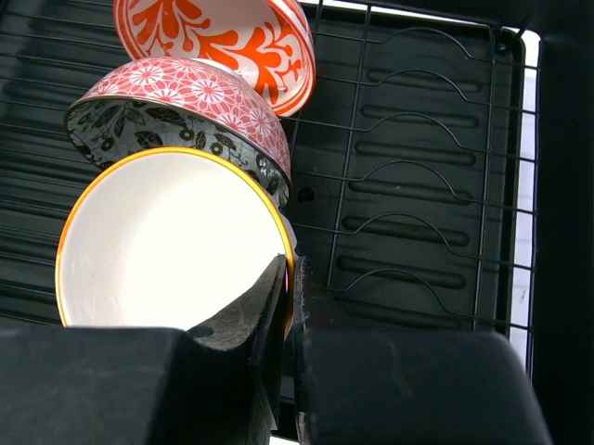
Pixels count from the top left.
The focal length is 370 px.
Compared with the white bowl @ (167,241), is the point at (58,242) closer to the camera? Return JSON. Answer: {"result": false}
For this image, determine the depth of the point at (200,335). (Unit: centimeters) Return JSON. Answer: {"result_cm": 7}
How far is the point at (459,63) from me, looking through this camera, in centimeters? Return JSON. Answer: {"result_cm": 28}
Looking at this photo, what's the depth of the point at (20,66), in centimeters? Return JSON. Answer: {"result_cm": 29}
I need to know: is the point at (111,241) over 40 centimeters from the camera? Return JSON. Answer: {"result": false}
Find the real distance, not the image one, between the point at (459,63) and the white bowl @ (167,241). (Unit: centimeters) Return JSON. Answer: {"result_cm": 25}
